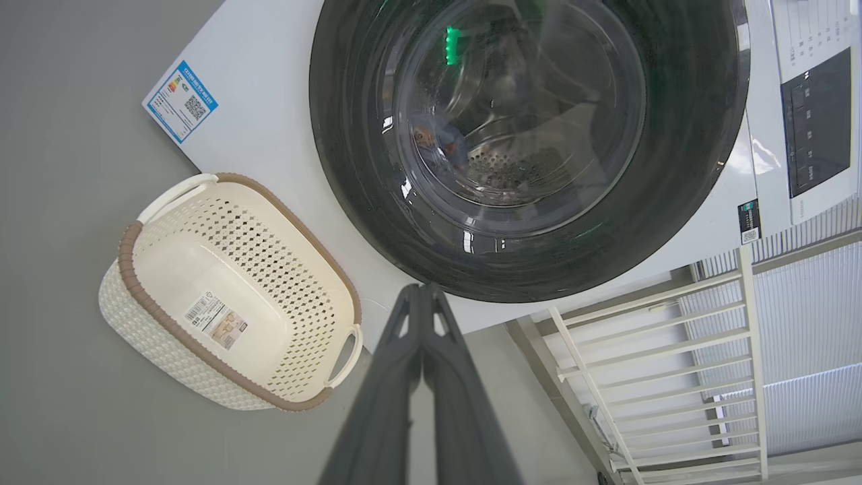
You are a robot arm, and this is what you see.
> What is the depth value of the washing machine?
44.8 cm
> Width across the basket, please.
28.7 cm
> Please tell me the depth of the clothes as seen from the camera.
45.0 cm
